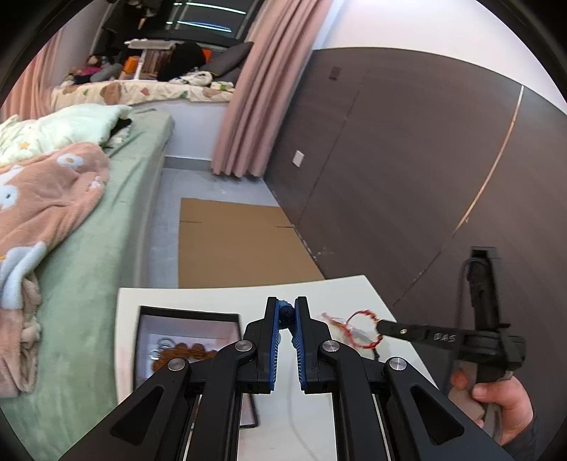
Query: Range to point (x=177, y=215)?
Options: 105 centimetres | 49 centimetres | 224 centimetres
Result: 105 centimetres
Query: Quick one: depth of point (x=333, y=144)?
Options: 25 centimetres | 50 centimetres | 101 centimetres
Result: 101 centimetres
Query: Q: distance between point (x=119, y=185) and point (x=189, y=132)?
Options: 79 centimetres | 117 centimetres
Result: 117 centimetres
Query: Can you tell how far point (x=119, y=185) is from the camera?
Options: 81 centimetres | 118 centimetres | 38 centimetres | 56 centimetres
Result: 38 centimetres
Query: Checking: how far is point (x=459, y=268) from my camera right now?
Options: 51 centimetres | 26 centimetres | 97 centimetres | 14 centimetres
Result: 51 centimetres
